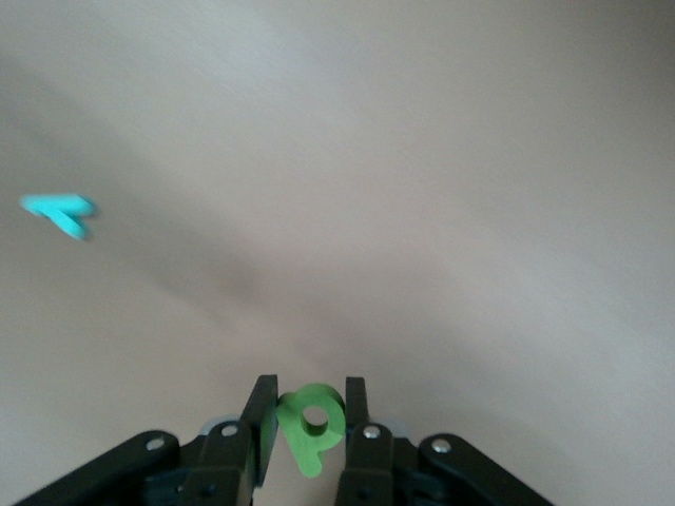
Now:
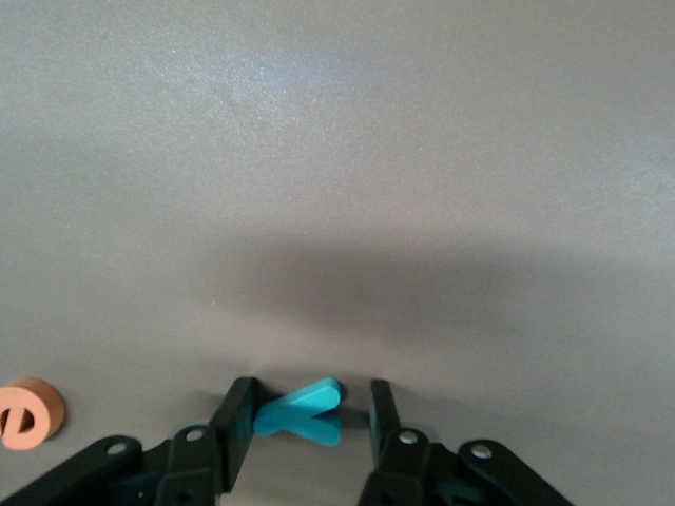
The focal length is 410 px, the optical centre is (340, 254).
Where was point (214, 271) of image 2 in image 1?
[46, 103]
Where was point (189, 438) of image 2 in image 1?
on the gripper
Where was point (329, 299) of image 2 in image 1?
[109, 151]
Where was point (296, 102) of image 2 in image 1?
[132, 26]
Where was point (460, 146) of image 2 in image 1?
[217, 93]
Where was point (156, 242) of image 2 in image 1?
[15, 69]
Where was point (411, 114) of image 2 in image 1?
[196, 63]
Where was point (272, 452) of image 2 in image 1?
[40, 232]
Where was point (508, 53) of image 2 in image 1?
[263, 53]
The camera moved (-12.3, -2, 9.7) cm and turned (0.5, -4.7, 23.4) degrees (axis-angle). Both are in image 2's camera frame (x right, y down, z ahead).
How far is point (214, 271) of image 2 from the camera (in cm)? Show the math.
In image 1: (46, 103)
Lens distortion: small
Without the rotation = (46, 103) rotated by (-0.5, 4.7, -23.4) degrees = (62, 230)
Shift in x = 62 − 214 = -152 px
Pixels from centre = 62 − 340 = -278 px
Depth = (focal length × move right − pixels from centre × move ahead) / shift = (410 × (-12.3) − (-278) × 9.7) / (-152) = (-5043 − (-2696.6)) / (-152) = -2346.4 / (-152) = 15.4 cm
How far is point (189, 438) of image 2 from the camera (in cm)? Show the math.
In image 1: it moves with the camera, so can't triangulate
Depth by eye ≈ 11.4 cm
